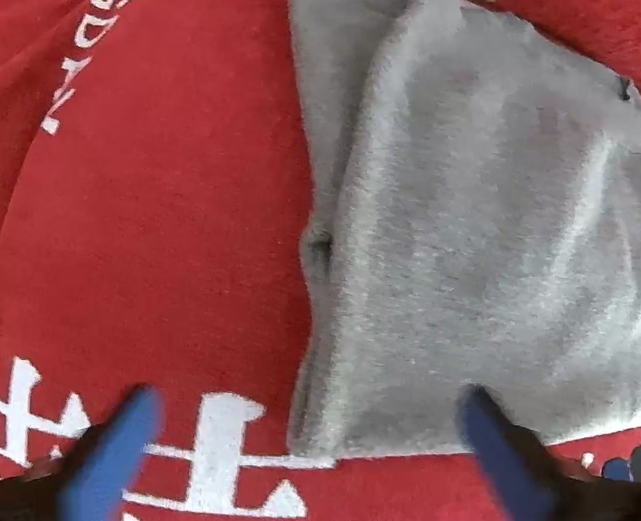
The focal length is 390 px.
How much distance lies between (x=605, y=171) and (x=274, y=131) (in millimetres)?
207

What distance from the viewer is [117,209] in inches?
6.75

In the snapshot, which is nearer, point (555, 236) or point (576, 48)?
point (555, 236)

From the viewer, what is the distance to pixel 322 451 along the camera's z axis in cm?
13.5

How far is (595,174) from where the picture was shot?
18.5cm

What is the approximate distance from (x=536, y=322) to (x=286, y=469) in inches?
5.42

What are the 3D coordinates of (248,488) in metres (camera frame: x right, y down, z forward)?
(-0.031, 0.100, 0.147)

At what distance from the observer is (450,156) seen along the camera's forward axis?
6.73 inches

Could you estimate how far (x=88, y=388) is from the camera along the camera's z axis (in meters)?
0.150

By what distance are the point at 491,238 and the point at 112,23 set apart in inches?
10.83

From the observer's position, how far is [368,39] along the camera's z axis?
0.188 metres

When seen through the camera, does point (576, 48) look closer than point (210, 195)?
No

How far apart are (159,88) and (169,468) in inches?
7.78

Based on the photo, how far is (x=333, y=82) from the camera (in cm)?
17.6

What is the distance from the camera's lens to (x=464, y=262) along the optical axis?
0.163 meters

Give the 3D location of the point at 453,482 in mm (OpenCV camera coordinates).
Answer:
(68, 109, 162)

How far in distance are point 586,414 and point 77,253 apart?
28.3 centimetres

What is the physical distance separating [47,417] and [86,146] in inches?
5.76

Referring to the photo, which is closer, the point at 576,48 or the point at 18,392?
the point at 18,392

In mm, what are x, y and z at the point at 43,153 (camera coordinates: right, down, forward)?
(-162, -66, 180)

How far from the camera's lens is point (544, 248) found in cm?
16.8
